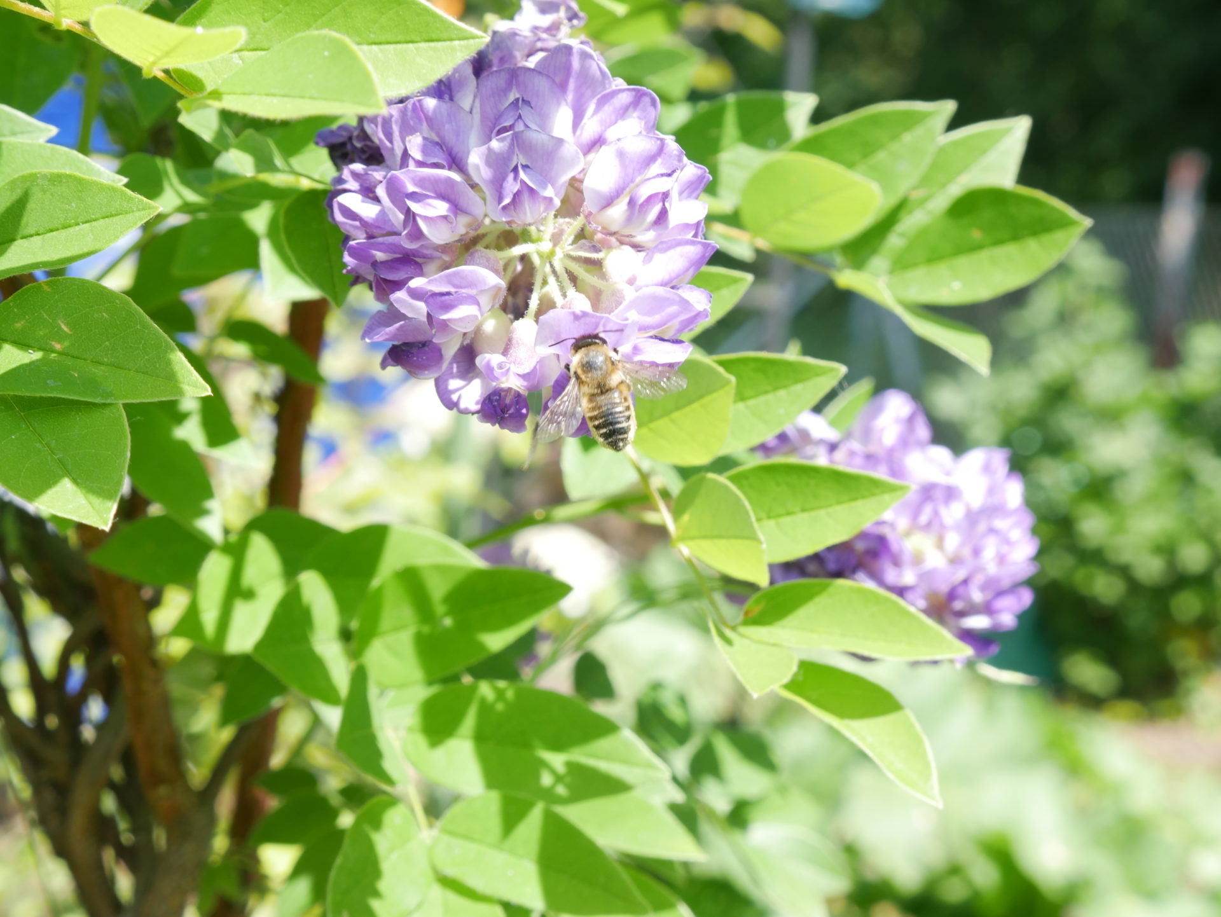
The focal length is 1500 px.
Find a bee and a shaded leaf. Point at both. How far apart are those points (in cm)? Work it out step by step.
Bee: at (605, 395), depth: about 17.6 cm
Shaded leaf: at (811, 503), depth: about 18.4 cm
Offset across the image: about 2.8 cm
Depth offset = 18.4 - 17.6 = 0.8 cm
Straight-line distance = sqrt(offset across the image^2 + depth offset^2) = sqrt(2.8^2 + 0.8^2) = 2.9 cm
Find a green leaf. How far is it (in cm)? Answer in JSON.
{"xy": [525, 745], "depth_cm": 18.8}
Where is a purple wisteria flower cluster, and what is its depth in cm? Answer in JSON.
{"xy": [931, 524], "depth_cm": 22.1}
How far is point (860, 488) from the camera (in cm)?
18.0
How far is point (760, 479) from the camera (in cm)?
18.7
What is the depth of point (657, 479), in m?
0.207
